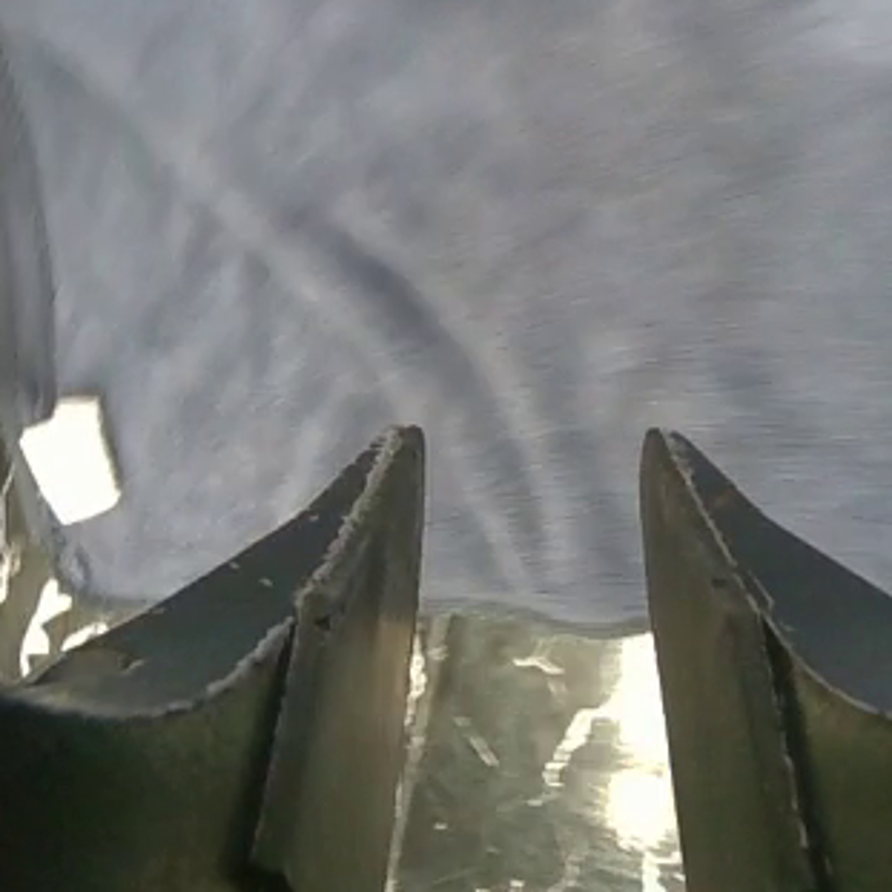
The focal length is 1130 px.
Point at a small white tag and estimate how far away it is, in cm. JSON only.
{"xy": [67, 457], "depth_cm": 29.2}
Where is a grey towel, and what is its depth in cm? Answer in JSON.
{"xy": [552, 35], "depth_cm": 27.3}
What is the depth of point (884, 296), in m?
0.267
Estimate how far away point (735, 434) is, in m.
0.272
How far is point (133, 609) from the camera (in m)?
0.291
